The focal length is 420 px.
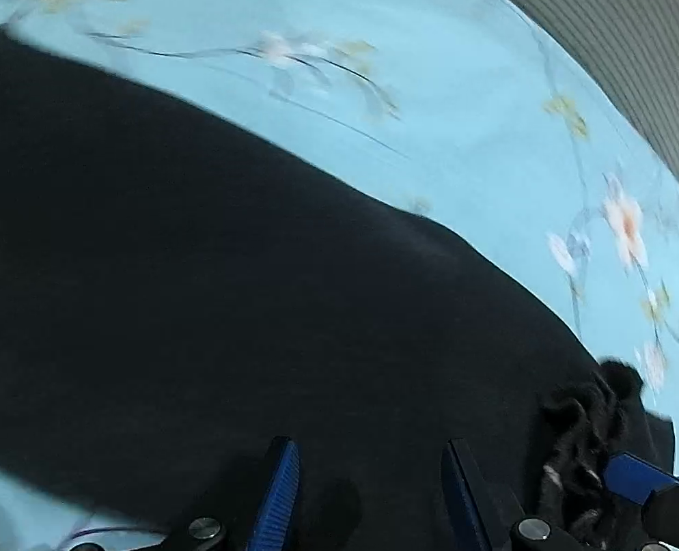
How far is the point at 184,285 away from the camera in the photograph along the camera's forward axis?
12.4 centimetres

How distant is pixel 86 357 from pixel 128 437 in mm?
26

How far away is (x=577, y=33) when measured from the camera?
332 millimetres

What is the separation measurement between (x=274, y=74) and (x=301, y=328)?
13.1 centimetres

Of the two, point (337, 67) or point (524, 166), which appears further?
point (524, 166)

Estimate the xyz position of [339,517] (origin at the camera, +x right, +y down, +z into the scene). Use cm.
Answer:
(-0.1, 7.7, 11.9)

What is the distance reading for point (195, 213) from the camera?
13.3 centimetres

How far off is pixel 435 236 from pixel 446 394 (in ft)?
0.223

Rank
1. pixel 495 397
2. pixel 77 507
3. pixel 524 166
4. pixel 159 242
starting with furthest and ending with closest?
pixel 524 166, pixel 495 397, pixel 159 242, pixel 77 507

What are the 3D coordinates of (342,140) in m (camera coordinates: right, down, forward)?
(0.001, -0.064, 0.193)

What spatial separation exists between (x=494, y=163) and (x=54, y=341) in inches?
9.42

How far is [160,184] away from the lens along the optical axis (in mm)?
131

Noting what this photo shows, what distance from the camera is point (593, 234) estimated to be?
0.281 metres

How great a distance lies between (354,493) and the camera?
12.4cm

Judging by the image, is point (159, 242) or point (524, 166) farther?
point (524, 166)

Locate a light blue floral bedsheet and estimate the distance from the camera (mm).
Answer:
[516, 155], 255 mm

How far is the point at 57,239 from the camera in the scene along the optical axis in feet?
0.361

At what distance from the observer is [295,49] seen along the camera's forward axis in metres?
0.202

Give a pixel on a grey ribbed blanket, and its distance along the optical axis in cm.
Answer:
(652, 52), 31.3 cm
